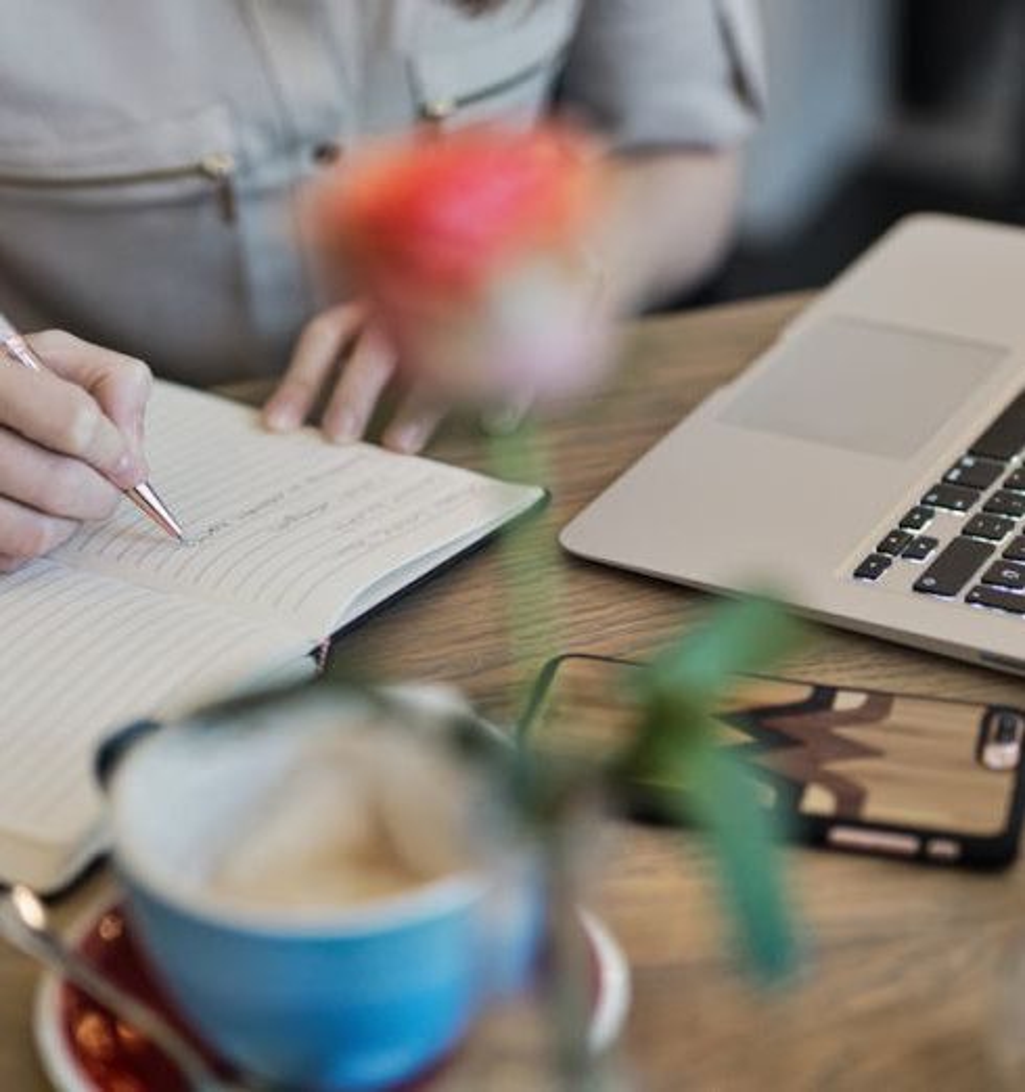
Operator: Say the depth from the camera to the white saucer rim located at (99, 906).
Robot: 0.850 metres
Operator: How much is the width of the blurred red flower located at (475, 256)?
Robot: 0.070 metres
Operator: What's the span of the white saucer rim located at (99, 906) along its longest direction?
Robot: 0.159 metres
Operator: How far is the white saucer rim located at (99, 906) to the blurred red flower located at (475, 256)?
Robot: 0.262 metres
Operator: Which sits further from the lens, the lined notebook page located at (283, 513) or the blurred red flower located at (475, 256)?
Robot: The lined notebook page
